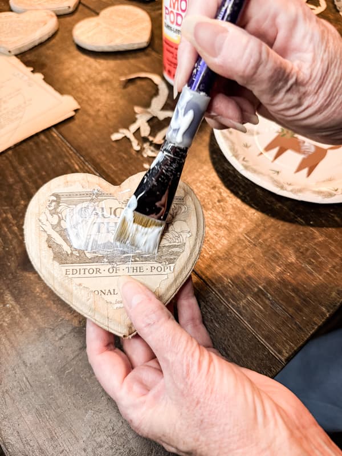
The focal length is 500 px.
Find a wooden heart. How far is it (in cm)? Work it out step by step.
Position in the image: (94, 253)
Edge pixels: (24, 231), (195, 261)
Apparent size = sqrt((195 - 24)^2 + (261 - 231)^2) = 174 px
Physical size: about 10.0 cm
Depth = focal length * physical size / apparent size = 500 * 10.0 / 174 = 28.7 cm
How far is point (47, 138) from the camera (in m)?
0.38
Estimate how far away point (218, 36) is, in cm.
23.9
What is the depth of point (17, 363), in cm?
28.5
